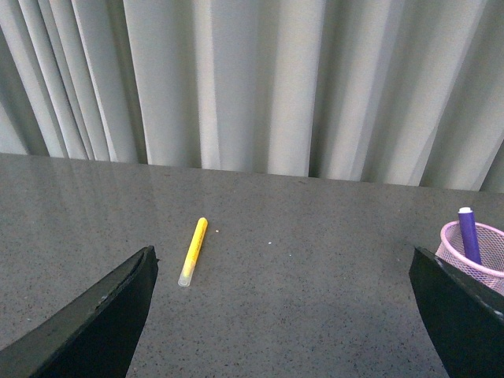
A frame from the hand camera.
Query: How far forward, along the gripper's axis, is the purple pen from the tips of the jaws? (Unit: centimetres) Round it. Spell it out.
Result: twenty-three centimetres
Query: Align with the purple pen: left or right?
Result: right
